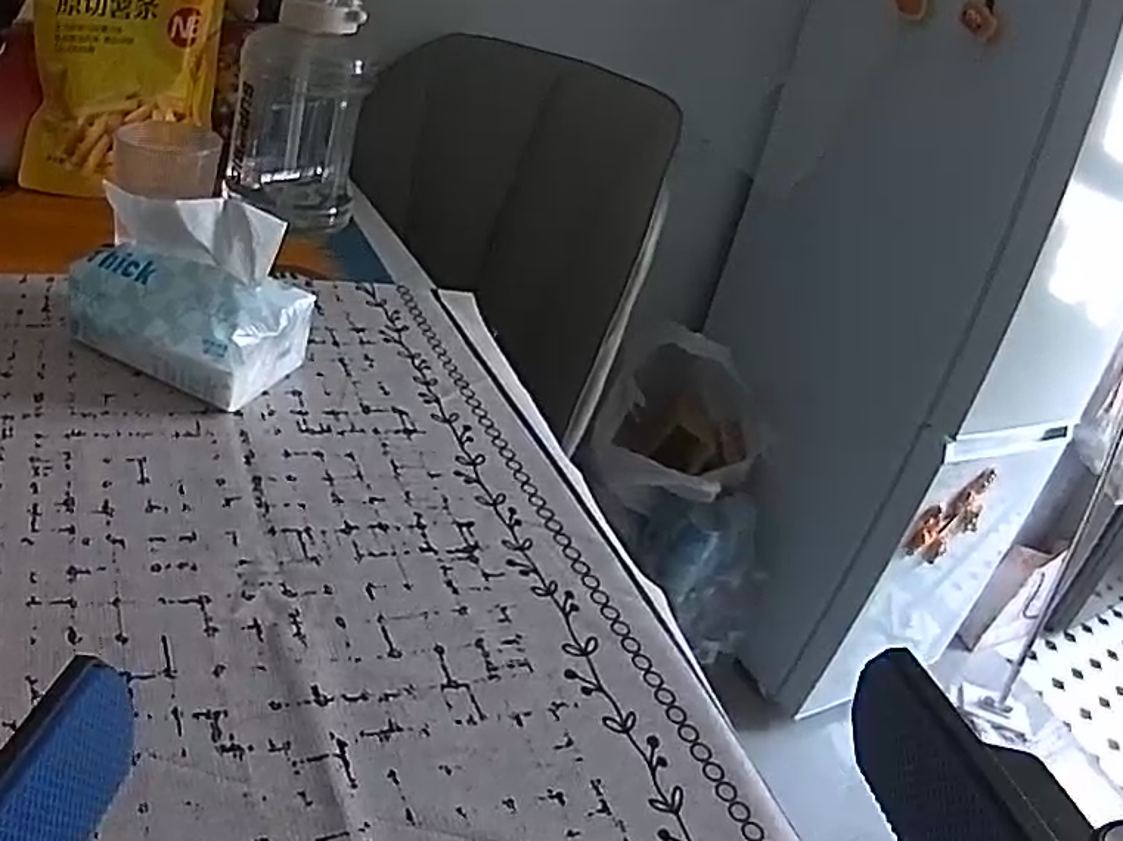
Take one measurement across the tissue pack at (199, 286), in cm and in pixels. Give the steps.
Actual span: about 11.6 cm
Edge pixels: (155, 377), (240, 203)
Apparent span = sqrt((240 - 155)^2 + (377 - 203)^2) = 194 px
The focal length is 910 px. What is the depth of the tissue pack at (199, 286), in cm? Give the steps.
Distance from the camera = focal length * actual span / apparent span = 910 * 11.6 / 194 = 54.4 cm
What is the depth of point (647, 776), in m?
0.365
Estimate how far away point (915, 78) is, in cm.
109.8
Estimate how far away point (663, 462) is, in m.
1.316
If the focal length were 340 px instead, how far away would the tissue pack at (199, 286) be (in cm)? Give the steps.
Distance from the camera = focal length * actual span / apparent span = 340 * 11.6 / 194 = 20.3 cm
